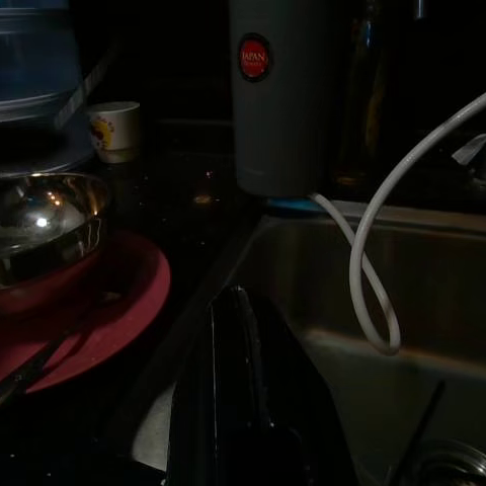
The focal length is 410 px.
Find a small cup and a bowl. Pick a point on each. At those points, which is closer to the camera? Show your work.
Small cup: at (115, 122), depth ≈ 60.7 cm
Bowl: at (34, 255), depth ≈ 25.7 cm
Depths: 25.7 < 60.7
Closer: bowl
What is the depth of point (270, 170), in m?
0.478
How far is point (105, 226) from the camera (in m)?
0.299
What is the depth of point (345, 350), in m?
0.547
